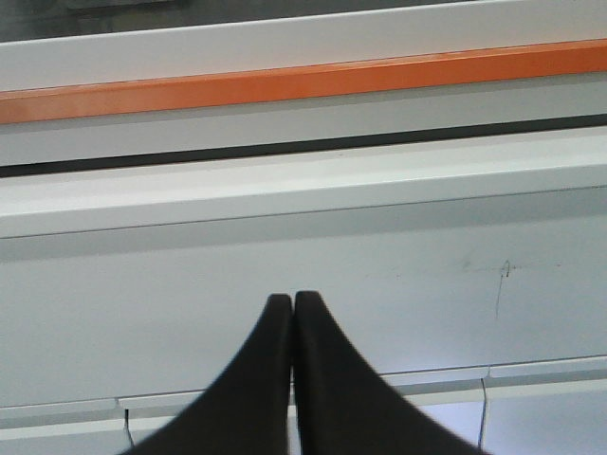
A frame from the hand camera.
Operator: Distance to the point at column 452, row 414 exceeds distance to the point at column 273, row 117 by how much in centimeters? Answer in a sentence.
Robot: Depth difference is 7.0cm.
Operator: distance from camera to the point at column 441, row 240 in centimeters? Tell me briefly.
Robot: 38.8cm.
Operator: Which would the camera see as farther away: the point at column 382, row 196 or the point at column 59, row 432? Answer in a sentence.
Robot: The point at column 59, row 432 is the more distant one.
Operator: How far is the point at column 471, row 243 from where the picture was taken in centimeters? Answer in a sentence.
Robot: The camera is 39.0cm from the point at column 471, row 243.
Operator: How far away from the viewer does the point at column 109, row 96 sit in centimeters? Tell me briefly.
Robot: Around 36.4cm.
